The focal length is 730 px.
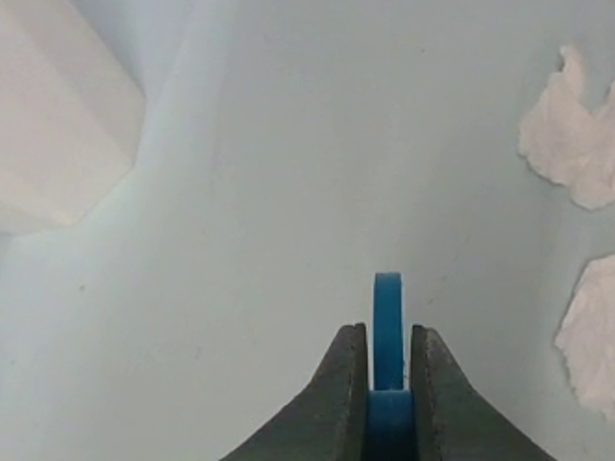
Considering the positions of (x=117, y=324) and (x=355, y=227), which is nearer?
(x=355, y=227)

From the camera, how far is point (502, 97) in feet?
1.499

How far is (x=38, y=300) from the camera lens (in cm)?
55.4

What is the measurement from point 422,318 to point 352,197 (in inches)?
3.91

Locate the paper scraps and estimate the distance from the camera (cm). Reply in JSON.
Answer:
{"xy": [614, 136], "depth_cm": 40.1}

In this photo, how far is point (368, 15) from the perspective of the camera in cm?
53.6

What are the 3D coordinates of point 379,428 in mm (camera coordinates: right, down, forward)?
(11, 30, 108)

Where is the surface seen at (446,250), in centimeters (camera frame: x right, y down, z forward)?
(8.4, 1.2, 42.8)

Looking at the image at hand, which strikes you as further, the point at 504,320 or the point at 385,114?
the point at 385,114

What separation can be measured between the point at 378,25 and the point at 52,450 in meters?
0.365

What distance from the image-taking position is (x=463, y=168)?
44.7 centimetres

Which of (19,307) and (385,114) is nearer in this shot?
(385,114)

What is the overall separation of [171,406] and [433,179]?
0.714 feet

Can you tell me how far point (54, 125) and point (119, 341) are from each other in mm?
149

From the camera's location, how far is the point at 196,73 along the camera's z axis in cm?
58.6

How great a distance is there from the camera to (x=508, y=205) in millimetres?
423

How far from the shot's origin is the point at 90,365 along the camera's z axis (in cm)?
50.8

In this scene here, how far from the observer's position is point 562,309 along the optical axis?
384 mm
